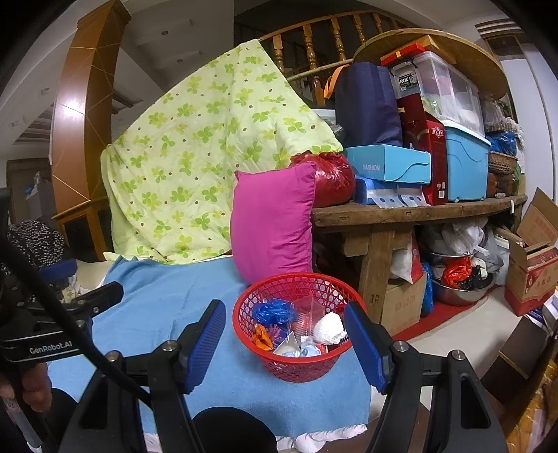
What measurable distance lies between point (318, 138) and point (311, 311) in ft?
2.067

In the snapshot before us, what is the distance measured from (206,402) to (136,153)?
141.0 centimetres

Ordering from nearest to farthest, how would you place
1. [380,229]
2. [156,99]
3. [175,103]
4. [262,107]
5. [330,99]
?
[380,229] < [262,107] < [175,103] < [330,99] < [156,99]

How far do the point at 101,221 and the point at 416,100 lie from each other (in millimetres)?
1755

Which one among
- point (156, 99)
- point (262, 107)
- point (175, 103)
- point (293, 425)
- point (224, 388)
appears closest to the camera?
point (293, 425)

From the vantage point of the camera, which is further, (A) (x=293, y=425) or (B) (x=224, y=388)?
(B) (x=224, y=388)

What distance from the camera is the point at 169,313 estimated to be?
0.579m

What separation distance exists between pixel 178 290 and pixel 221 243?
17.47 inches

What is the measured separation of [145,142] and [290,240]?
124.1 centimetres

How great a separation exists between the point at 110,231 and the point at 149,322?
1.005 metres

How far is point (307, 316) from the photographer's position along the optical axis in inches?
14.67

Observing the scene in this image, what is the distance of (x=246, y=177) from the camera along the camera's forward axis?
0.676 meters

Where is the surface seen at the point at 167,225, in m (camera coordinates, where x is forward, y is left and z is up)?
(1.114, 0.671, 0.116)

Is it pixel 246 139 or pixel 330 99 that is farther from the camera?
pixel 330 99

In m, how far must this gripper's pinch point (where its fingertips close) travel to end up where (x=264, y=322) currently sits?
0.289

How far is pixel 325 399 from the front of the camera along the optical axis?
32.9cm

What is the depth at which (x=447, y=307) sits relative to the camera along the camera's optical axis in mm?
958

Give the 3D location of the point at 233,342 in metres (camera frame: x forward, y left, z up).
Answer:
(0.468, 0.118, -0.232)

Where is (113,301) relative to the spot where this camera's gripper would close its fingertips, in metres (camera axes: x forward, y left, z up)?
(0.001, 0.139, -0.009)

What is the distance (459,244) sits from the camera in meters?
0.848

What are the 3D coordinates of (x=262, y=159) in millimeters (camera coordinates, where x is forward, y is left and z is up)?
(838, 85, 357)

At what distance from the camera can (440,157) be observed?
57.1 centimetres

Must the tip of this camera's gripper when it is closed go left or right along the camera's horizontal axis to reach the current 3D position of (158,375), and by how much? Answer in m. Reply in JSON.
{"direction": "left", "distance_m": 0.049}

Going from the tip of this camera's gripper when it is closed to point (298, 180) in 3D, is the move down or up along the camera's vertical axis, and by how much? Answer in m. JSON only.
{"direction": "up", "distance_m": 0.179}

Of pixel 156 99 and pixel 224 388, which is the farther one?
pixel 156 99

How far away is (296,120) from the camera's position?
770mm

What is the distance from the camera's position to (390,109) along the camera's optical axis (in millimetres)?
585
